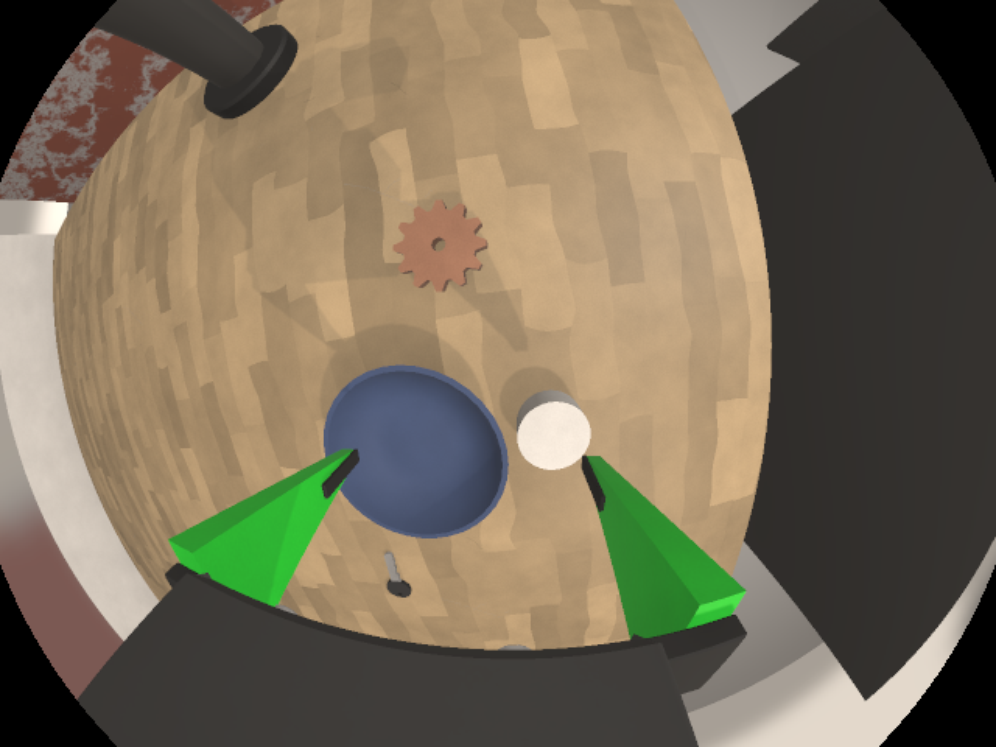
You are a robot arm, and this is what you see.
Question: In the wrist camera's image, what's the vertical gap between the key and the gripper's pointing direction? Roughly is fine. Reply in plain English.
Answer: In the tool frame, the up-or-down offset from the tool line to the key is 6 inches down.

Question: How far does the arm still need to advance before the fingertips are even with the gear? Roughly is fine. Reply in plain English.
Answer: The remaining forward travel before the fingers are even with the gear is 2 inches.

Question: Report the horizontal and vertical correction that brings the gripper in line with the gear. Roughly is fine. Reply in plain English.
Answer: To face the gear head-on, the hand should translate 1 inch to the left and 4 inches up.

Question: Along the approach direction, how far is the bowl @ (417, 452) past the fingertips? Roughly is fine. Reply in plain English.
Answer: Along the gripper's pointing direction, the bowl lies ahead of the fingertips by 2 inches.

